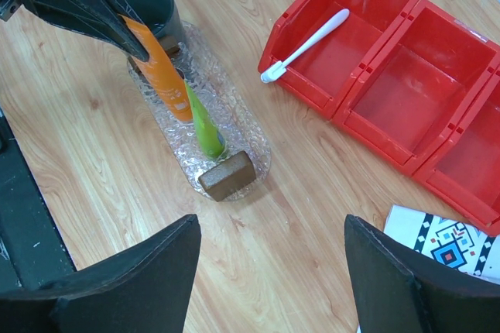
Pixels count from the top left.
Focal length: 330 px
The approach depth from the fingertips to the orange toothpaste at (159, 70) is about 173 millimeters.
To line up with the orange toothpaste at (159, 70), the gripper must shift left.
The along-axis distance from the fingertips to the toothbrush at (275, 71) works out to 289 millimeters.
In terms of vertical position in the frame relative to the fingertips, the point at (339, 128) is further up.
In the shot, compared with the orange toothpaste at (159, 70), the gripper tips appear lower.
